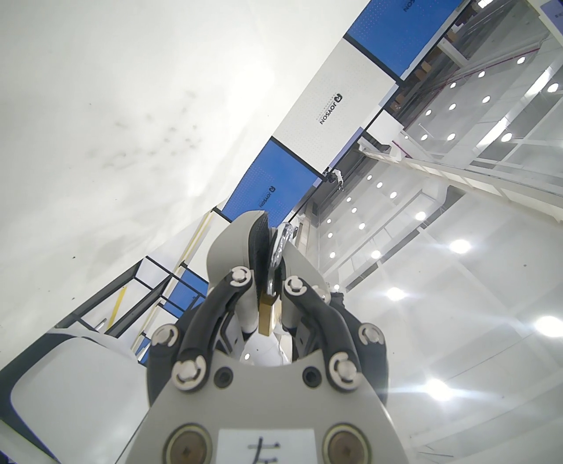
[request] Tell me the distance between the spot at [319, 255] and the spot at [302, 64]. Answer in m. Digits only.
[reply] 10.297
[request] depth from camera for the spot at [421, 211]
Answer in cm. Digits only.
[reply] 809.1
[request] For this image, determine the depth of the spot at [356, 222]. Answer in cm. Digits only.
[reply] 973.0
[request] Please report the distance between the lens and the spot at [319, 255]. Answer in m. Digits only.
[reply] 10.304
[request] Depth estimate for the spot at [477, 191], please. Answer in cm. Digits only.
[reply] 675.2
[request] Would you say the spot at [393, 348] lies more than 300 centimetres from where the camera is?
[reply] yes
